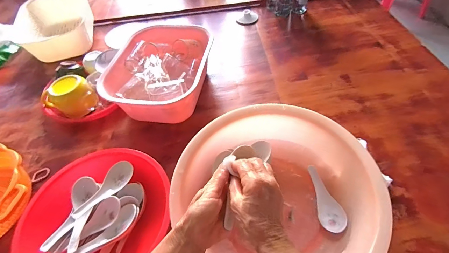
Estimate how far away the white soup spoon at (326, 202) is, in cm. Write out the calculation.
Opposite edges: (307, 169), (346, 226)
Actual span across the view ≈ 12.7 cm
Span in pixels = √((346 - 307)² + (226 - 169)²) = 69 px
Focal length ≈ 250 px
Depth = focal length · actual span / span in pixels = 250 · 12.7 / 69 = 46.0 cm
